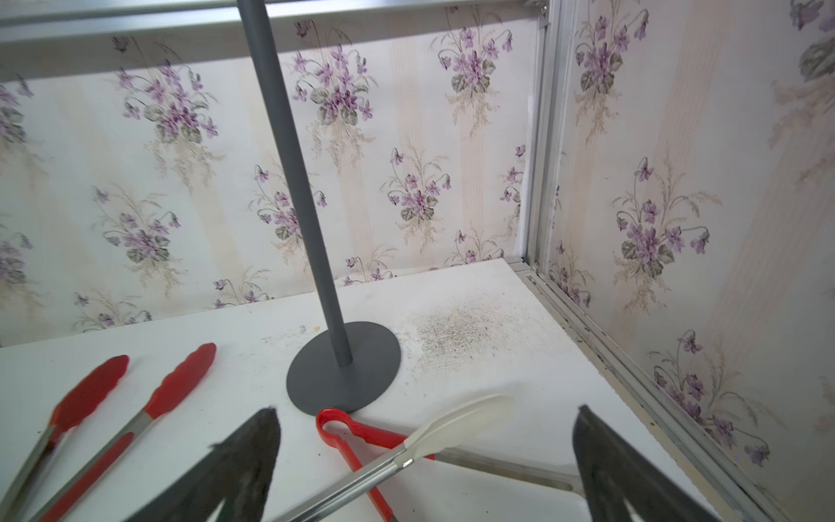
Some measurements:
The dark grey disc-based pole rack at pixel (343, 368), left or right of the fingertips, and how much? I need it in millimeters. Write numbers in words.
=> left ninety-seven millimetres
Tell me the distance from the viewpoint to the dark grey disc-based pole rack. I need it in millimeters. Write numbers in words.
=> three hundred sixty-one millimetres
